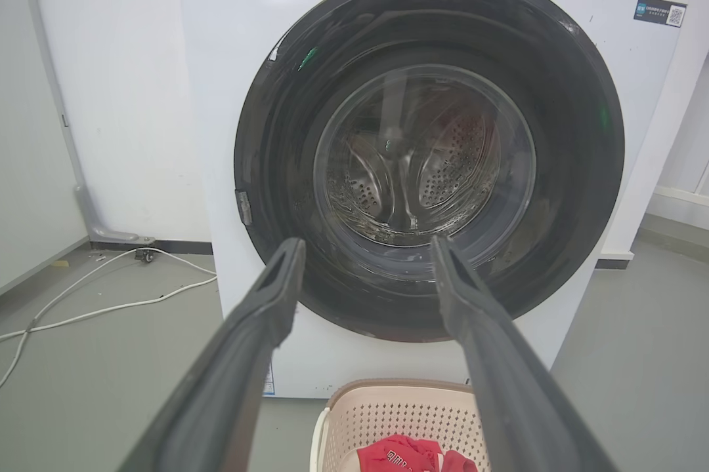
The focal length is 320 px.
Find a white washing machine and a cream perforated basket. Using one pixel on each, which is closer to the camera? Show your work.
White washing machine: at (430, 117), depth ≈ 43.9 cm
Cream perforated basket: at (378, 408), depth ≈ 56.4 cm
Compare the depths: 43.9 < 56.4
Closer: white washing machine
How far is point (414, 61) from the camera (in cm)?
38.0
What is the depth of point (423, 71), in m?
0.393
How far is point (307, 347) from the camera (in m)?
0.582
